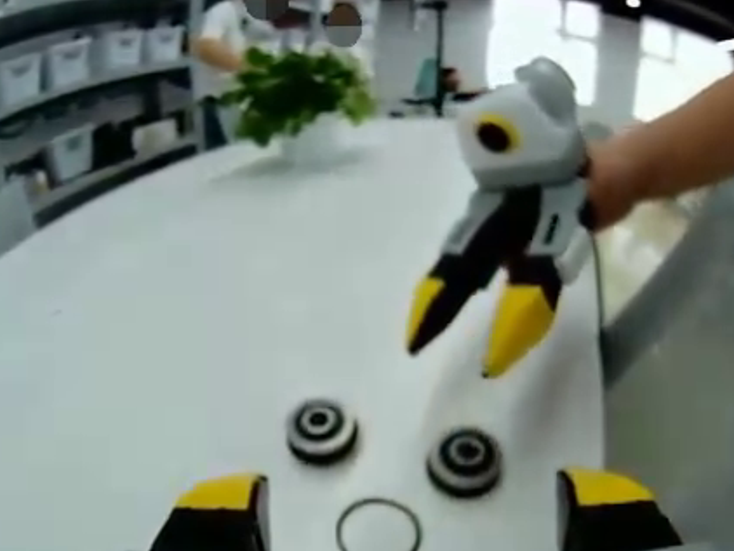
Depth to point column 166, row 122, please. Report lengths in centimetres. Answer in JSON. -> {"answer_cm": 210.3}
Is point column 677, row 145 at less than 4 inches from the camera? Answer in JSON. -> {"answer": false}
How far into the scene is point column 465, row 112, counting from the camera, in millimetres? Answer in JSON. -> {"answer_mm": 207}
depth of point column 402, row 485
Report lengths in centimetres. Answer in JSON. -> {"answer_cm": 18.4}
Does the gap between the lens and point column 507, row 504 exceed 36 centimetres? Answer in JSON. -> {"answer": false}
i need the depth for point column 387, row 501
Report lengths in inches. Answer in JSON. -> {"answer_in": 6.9}
